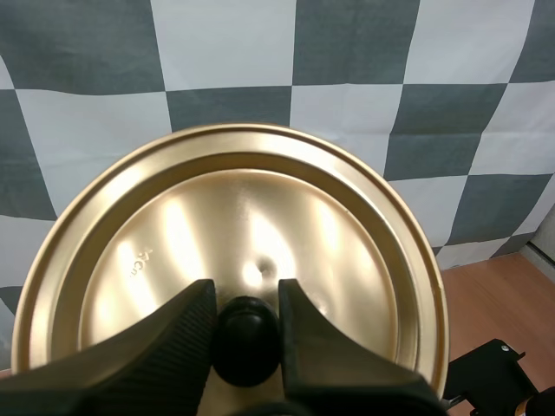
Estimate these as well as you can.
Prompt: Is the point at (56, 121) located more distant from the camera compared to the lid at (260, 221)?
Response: Yes

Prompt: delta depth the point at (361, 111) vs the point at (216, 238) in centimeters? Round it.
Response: The point at (361, 111) sits deeper in the scene than the point at (216, 238), by 32 centimeters.

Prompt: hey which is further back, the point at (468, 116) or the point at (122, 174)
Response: Ranking the point at (468, 116) and the point at (122, 174) by depth, the farther comes out as the point at (468, 116).

